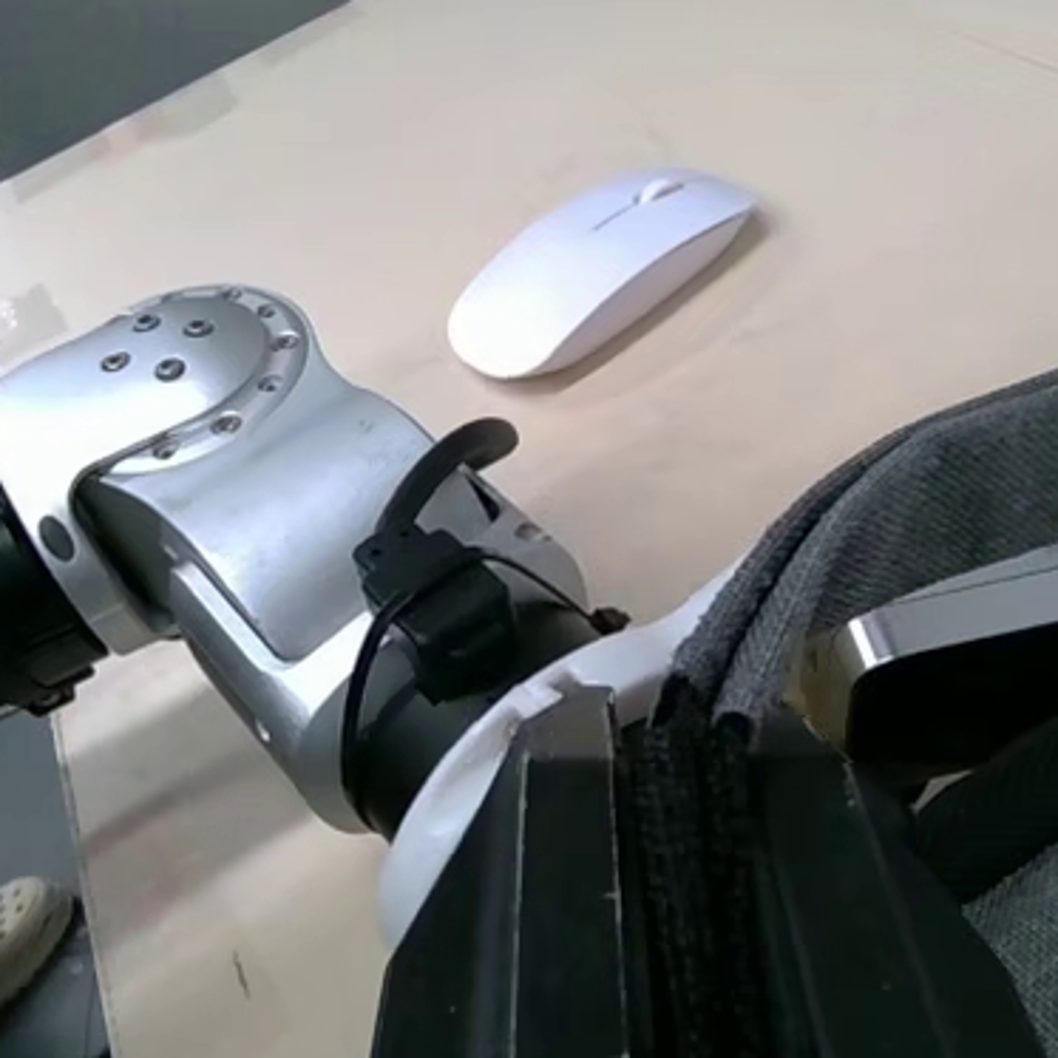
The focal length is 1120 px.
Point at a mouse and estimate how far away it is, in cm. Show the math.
Position in the image: (599, 259)
Edge pixels: (465, 362), (712, 176)
Apparent size = √((712 − 465)² + (362 − 176)²) = 309 px
Actual size ≈ 10.4 cm
Depth = focal length × actual size / apparent size = 1120 × 10.4 / 309 = 37.7 cm
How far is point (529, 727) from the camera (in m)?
0.087
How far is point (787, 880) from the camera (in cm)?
6.8
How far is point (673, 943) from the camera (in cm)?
6.8
